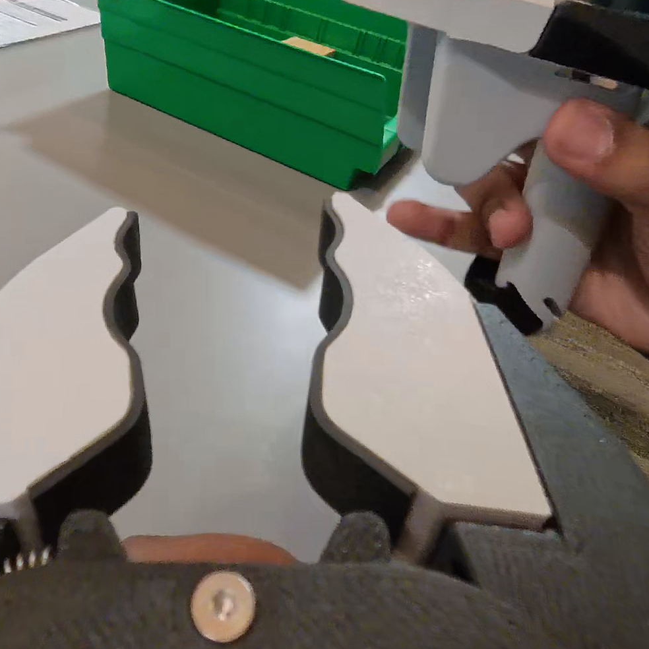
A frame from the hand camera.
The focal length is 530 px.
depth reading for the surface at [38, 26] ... 21 inches
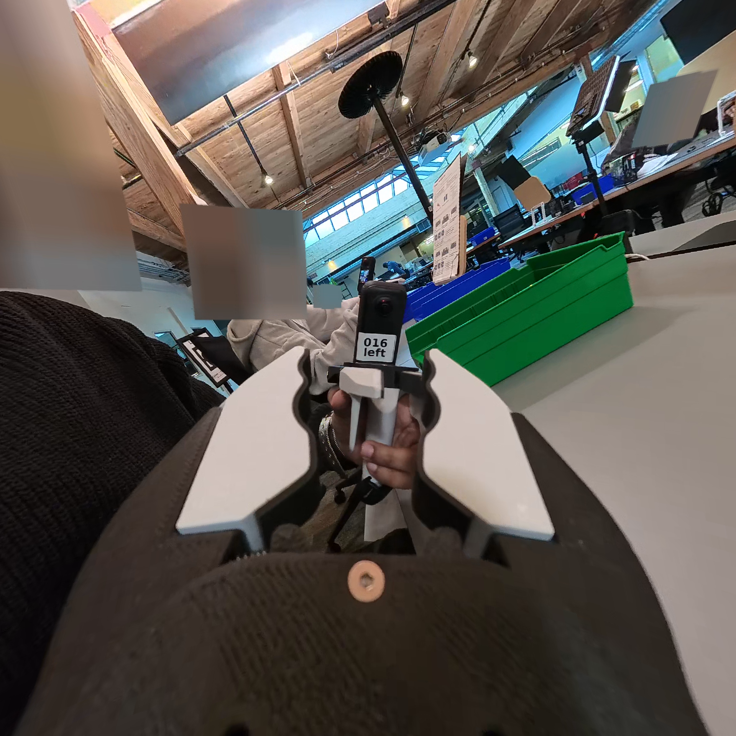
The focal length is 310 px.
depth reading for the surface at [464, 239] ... 47 inches
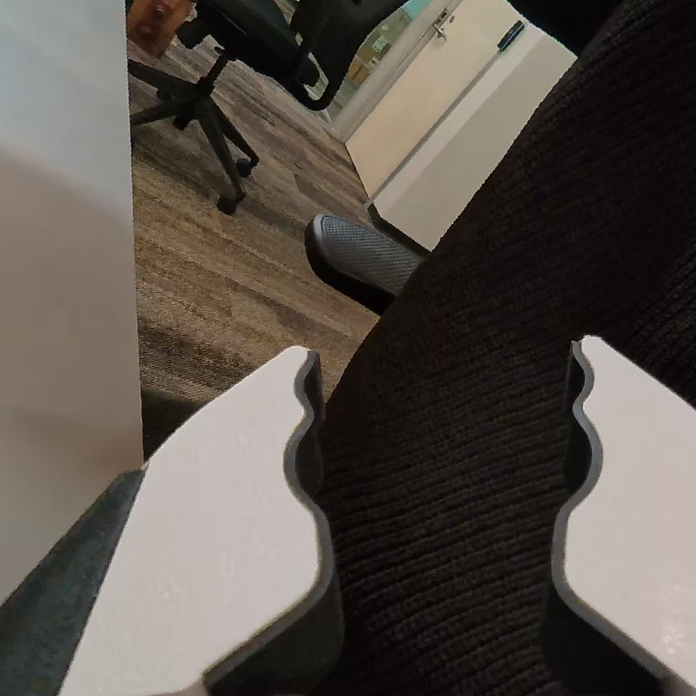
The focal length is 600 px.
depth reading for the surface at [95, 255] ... 11 inches
